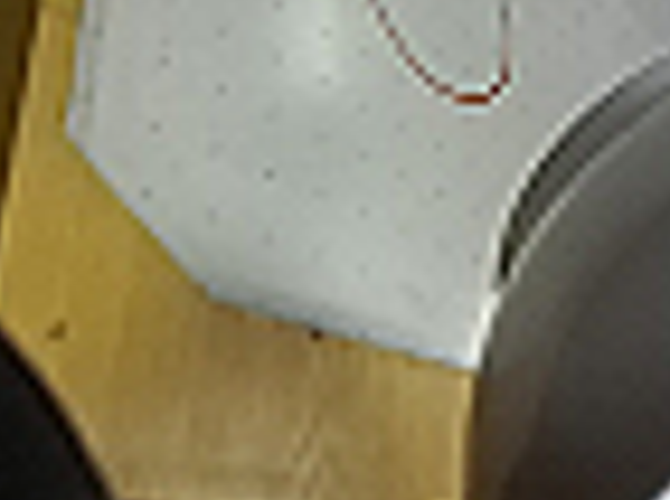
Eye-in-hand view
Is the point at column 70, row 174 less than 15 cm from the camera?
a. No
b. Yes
a. No
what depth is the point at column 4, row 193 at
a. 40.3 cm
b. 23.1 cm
b. 23.1 cm
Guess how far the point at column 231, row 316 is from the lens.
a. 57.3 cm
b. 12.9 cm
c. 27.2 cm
c. 27.2 cm
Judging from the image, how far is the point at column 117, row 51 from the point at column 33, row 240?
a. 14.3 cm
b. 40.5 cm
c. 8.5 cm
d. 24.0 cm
c. 8.5 cm
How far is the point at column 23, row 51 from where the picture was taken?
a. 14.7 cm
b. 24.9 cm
b. 24.9 cm
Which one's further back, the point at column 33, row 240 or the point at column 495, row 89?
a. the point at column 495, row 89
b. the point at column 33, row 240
a. the point at column 495, row 89
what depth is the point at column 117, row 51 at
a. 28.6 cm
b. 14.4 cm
a. 28.6 cm
